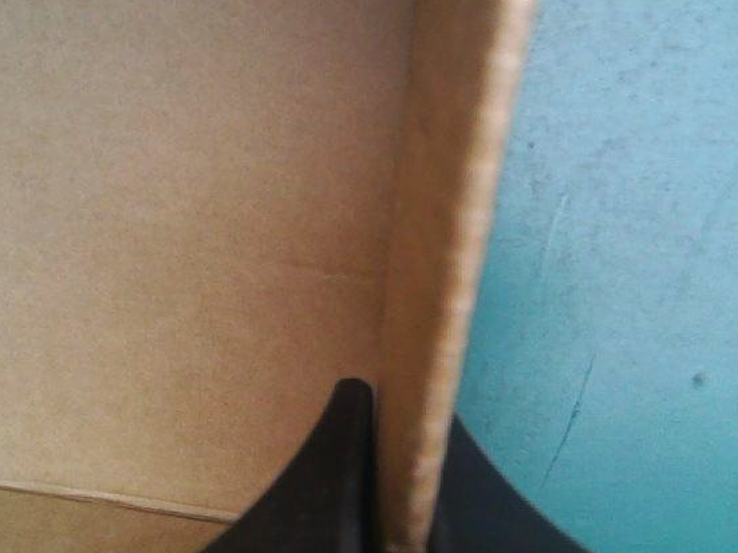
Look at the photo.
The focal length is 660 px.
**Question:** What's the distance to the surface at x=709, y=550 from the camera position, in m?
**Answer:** around 0.207 meters

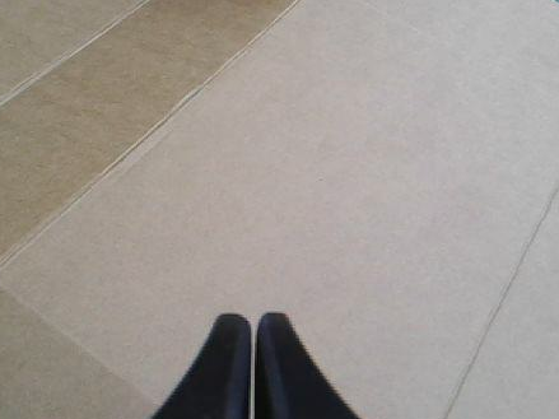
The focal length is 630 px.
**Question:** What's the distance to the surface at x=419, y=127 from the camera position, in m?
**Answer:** around 0.357 meters

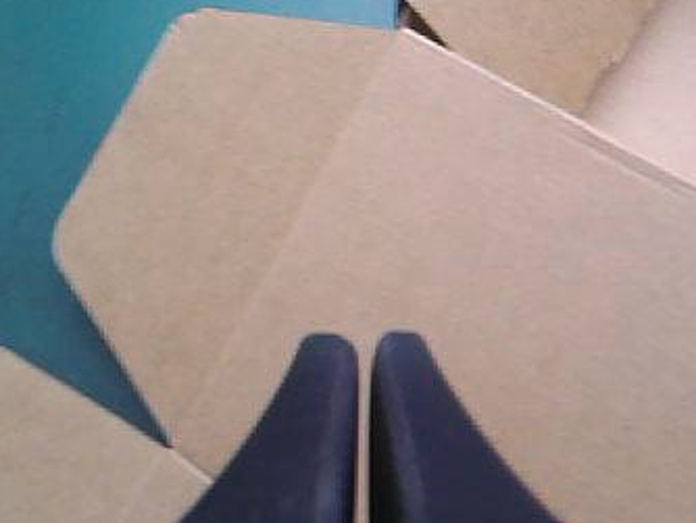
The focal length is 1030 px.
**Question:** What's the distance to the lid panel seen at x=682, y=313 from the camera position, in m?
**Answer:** around 0.347 meters

